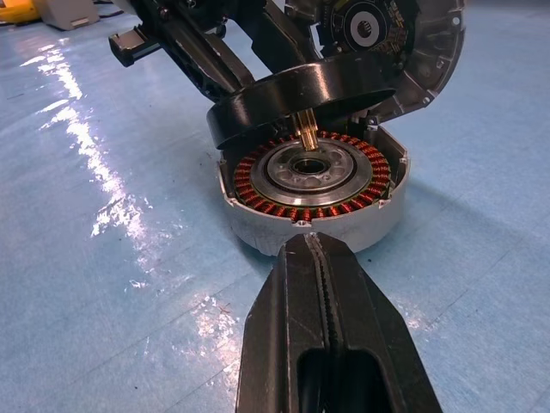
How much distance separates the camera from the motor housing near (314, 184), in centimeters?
Approximately 16.9 centimetres.
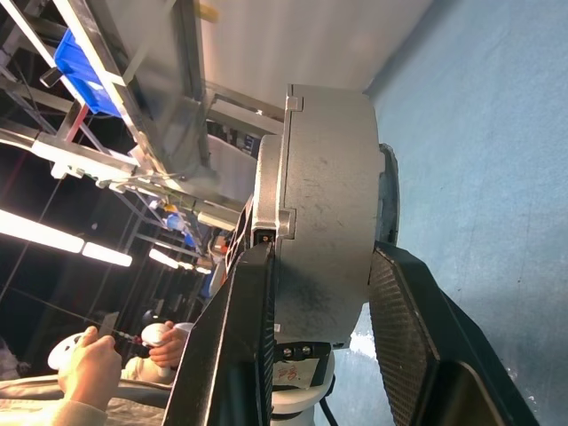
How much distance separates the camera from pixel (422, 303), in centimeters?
Approximately 6.8 centimetres.
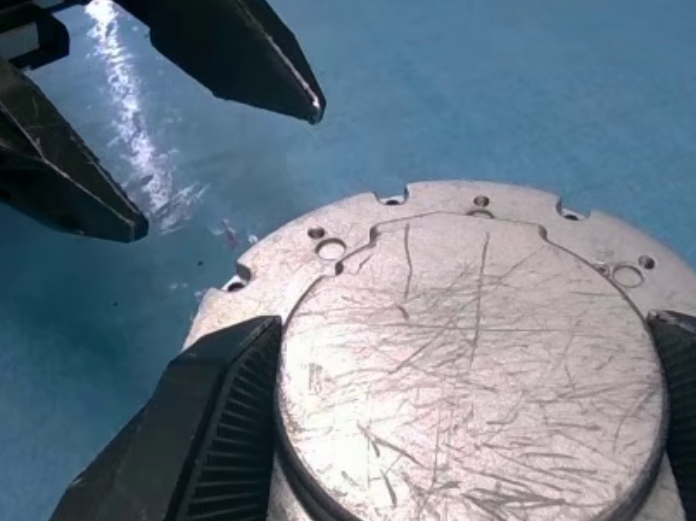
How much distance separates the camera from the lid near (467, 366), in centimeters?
Approximately 9.5 centimetres.
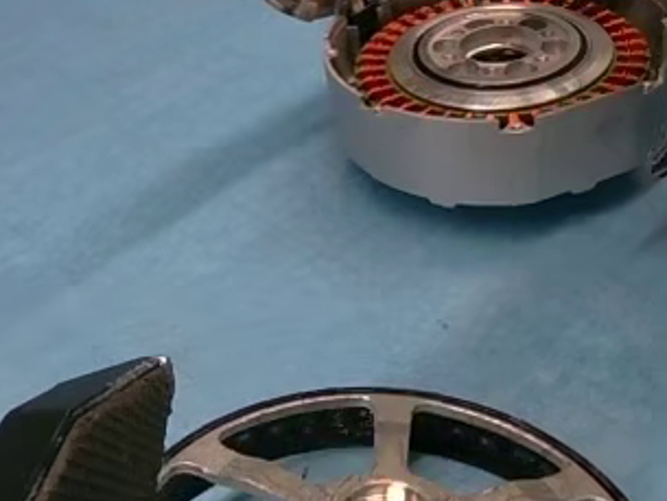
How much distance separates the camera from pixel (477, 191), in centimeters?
Approximately 22.1 centimetres.
